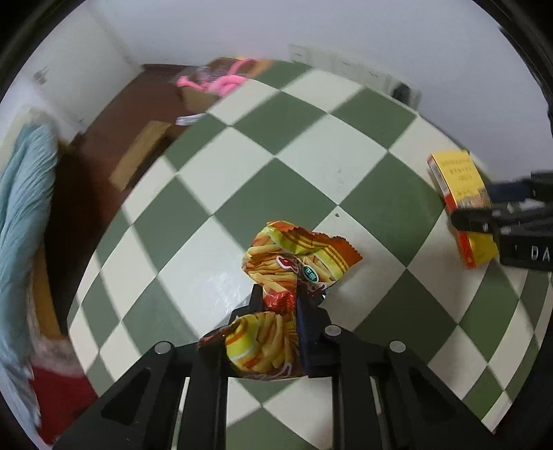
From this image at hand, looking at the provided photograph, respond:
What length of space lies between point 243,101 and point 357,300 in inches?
10.47

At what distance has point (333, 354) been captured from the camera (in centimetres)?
6.9

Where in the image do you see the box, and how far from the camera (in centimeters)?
(456, 194), 12.9 centimeters

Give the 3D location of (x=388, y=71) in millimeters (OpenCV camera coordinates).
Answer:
(280, -419, 369)

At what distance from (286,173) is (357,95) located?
0.493ft

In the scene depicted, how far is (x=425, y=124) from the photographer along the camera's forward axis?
187 millimetres

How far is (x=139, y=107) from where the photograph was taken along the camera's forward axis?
111.2 cm

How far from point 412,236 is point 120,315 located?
32.1 centimetres

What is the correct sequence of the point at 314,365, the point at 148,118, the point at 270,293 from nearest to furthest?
the point at 314,365, the point at 270,293, the point at 148,118

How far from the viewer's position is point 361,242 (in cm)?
16.7

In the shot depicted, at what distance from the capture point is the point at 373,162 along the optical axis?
0.606 ft

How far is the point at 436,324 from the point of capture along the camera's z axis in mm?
135

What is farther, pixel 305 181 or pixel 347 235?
pixel 305 181

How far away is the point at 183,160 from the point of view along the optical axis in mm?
227

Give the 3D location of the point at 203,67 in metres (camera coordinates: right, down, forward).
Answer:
(-0.371, -0.814, 0.748)

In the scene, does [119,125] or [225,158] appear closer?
[225,158]

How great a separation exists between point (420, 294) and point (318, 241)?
4.29 inches

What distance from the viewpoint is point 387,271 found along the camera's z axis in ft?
0.515
